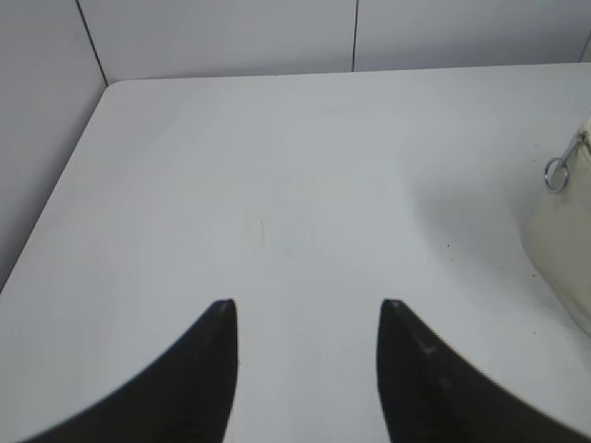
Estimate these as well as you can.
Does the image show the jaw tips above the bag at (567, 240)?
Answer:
no
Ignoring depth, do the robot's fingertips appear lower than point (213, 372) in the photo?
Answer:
no
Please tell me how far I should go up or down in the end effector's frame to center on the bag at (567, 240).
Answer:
3.5 in down
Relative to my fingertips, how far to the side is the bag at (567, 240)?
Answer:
8.7 in right
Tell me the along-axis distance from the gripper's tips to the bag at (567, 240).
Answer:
9.6 in
